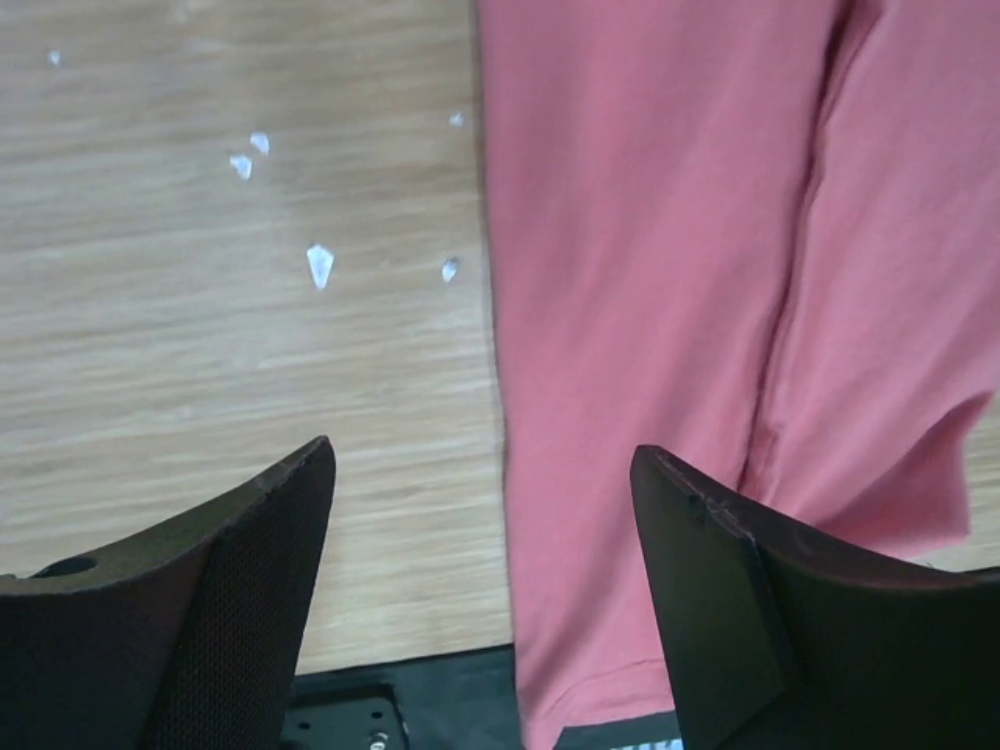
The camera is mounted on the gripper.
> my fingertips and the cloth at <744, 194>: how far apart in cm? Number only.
14.9
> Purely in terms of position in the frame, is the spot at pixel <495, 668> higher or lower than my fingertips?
lower
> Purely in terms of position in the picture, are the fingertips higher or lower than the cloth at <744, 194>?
lower
